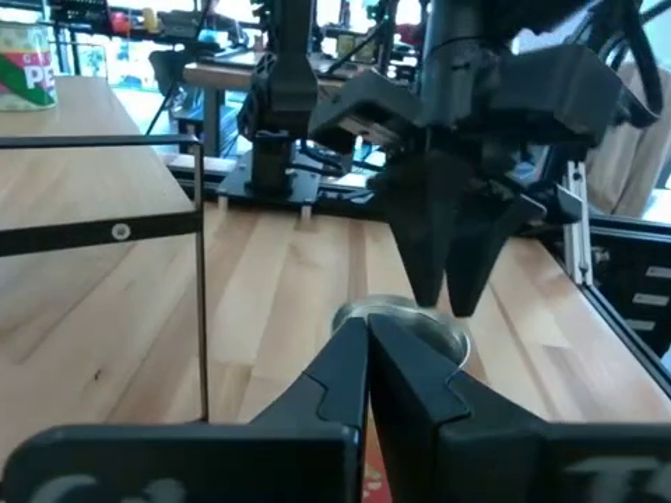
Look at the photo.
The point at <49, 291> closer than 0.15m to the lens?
No.
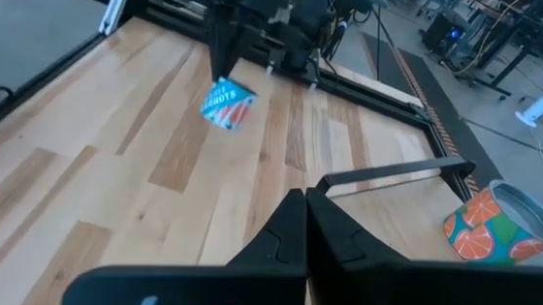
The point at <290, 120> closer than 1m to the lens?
Yes.
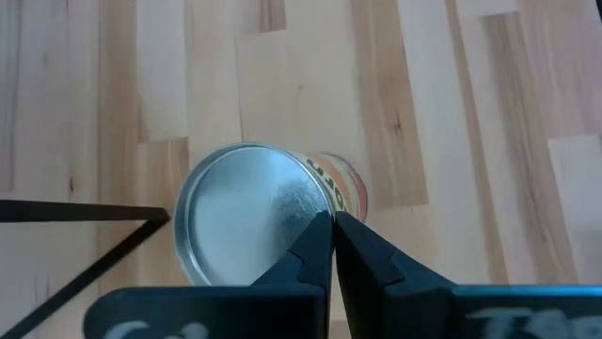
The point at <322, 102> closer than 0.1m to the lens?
No.
